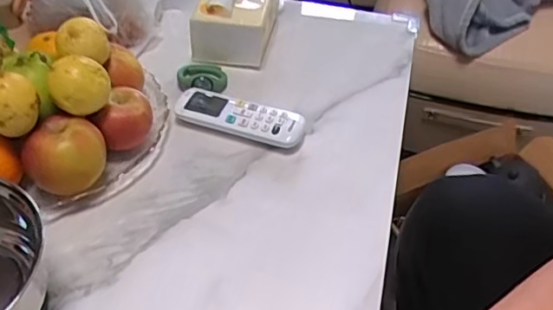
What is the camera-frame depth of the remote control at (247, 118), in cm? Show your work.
Opposite edges: (176, 102), (304, 134)
Physical span parallel to the image plane ≈ 14.3 cm
Span in pixels = √((304 − 176)² + (134 − 102)²) = 132 px
Focal length ≈ 570 px
Depth = focal length × physical span ÷ span in pixels = 570 × 14.3 ÷ 132 = 61.8 cm
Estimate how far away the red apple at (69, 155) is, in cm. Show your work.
Opposite edges: (21, 155), (107, 155)
Physical span parallel to the image plane ≈ 8.0 cm
Span in pixels = 107 − 21 = 86 px
Depth = focal length × physical span ÷ span in pixels = 570 × 8.0 ÷ 86 = 53.0 cm
